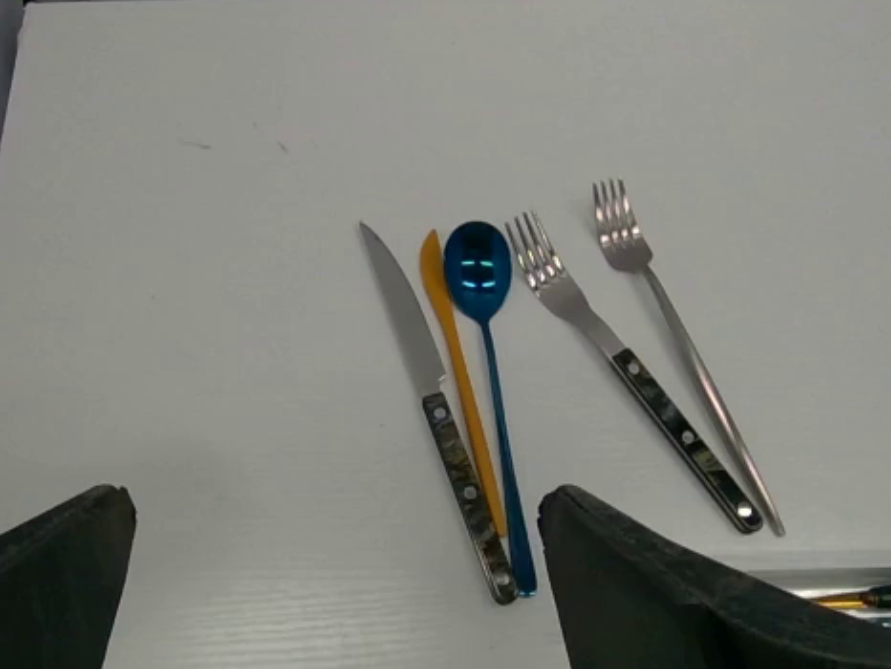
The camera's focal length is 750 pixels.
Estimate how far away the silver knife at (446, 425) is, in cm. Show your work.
Actual size ≈ 22.3 cm
Edge pixels: (377, 235), (511, 601)
Size in pixels = √((511 - 377)² + (601 - 235)²) = 390 px
Distance from the camera = focal length · actual size / size in pixels = 750 · 22.3 / 390 = 42.9 cm
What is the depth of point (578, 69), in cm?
49.9
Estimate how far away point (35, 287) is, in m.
0.437
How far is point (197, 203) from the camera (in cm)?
45.9
